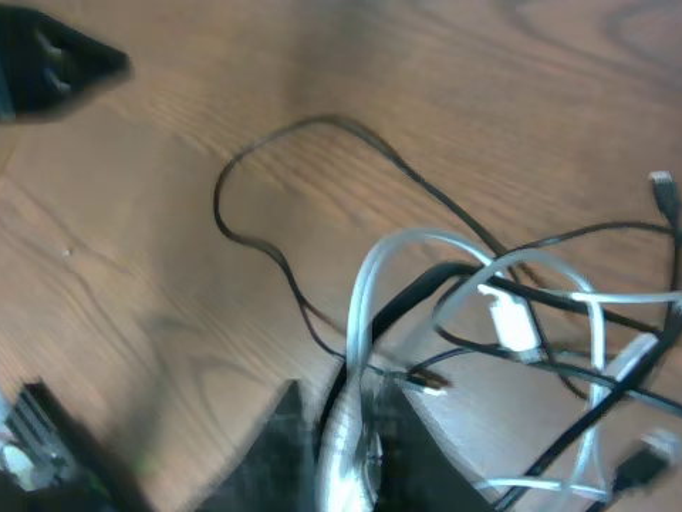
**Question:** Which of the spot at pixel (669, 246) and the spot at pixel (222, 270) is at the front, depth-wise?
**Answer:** The spot at pixel (669, 246).

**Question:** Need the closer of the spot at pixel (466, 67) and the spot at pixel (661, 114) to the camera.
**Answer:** The spot at pixel (661, 114).

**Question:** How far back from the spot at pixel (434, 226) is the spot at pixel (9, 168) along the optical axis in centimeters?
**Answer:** ~36.0 cm.

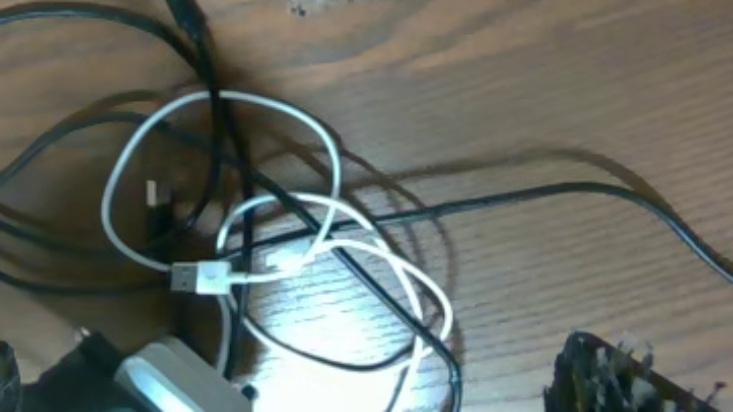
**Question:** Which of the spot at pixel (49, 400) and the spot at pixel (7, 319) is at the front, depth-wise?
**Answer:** The spot at pixel (49, 400).

